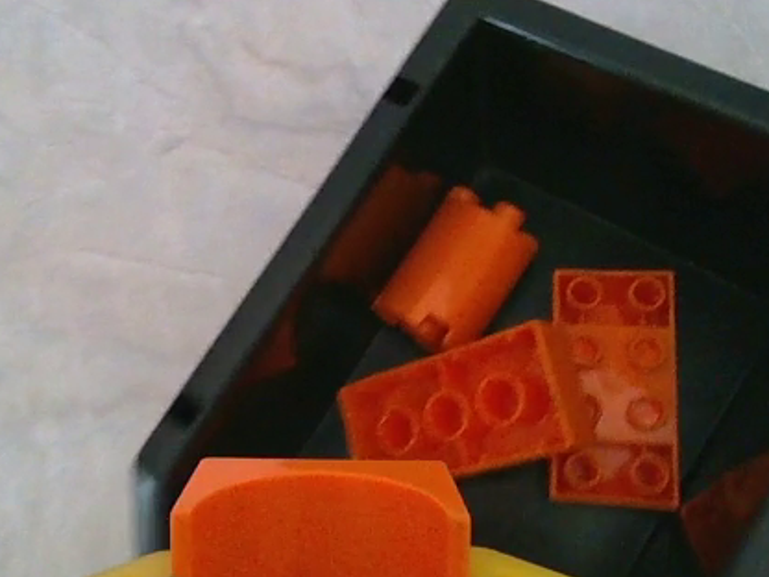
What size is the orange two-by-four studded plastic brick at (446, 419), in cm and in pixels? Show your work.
Actual size ≈ 6.3 cm
Endpoints: (352, 451), (575, 377)
Size in the image = √((575 − 352)² + (451 − 377)²) = 235 px
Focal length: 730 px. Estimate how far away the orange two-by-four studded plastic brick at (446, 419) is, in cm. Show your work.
Distance = focal length × actual size ÷ size in the image = 730 × 6.3 ÷ 235 = 19.6 cm
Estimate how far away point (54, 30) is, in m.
0.309
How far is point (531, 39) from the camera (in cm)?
16.5
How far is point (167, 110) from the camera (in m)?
0.283
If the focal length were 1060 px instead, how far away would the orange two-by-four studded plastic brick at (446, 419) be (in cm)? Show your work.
Distance = focal length × actual size ÷ size in the image = 1060 × 6.3 ÷ 235 = 28.4 cm
